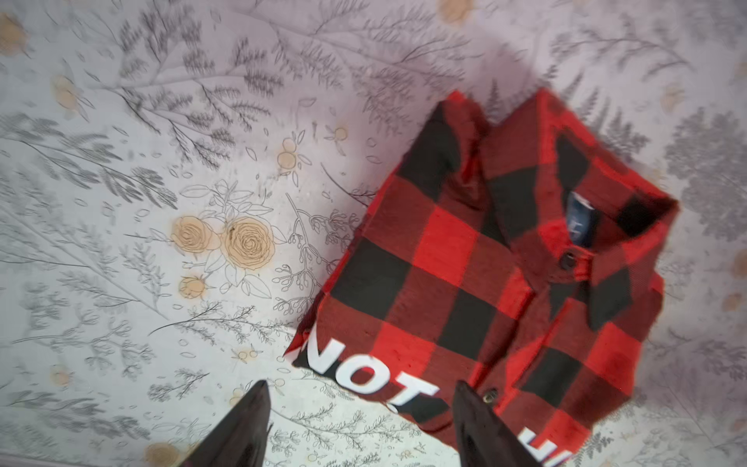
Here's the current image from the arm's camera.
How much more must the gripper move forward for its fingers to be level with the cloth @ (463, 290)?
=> Approximately 8.5 centimetres.
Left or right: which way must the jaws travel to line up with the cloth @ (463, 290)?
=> Right.
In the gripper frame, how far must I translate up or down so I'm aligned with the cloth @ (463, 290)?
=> 2.1 centimetres down.
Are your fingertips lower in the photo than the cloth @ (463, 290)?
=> Yes.
